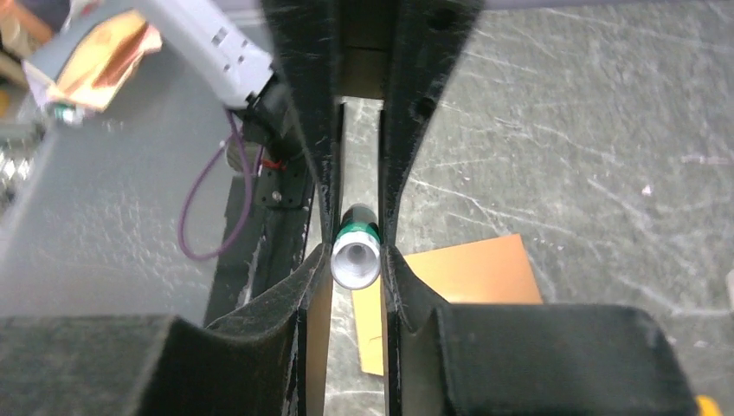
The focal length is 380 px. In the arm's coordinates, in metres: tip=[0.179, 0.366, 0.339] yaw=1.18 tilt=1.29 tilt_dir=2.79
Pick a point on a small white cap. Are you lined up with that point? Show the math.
Small white cap: pixel (355, 255)
Spot straight below the gripper: (359, 253)
Error right in the picture ~ 0.000 m
Error up in the picture ~ -0.002 m
Picture right, in the arm's axes = (cos(yaw), sin(yaw)) = (cos(1.18), sin(1.18)) = (0.381, 0.925)
Picture up, in the arm's axes = (-sin(yaw), cos(yaw)) = (-0.925, 0.381)
Move = error right * picture right + error up * picture up = 0.000 * (0.381, 0.925) + (-0.002) * (-0.925, 0.381) = (0.002, -0.001) m
Target = tip + move = (0.179, 0.366) + (0.002, -0.001) = (0.181, 0.365) m
Distance to move = sqrt(0.002**2 + (-0.001)**2) = 0.002 m
Lined up (within 0.02 m)? 0.002 < 0.02, so yes
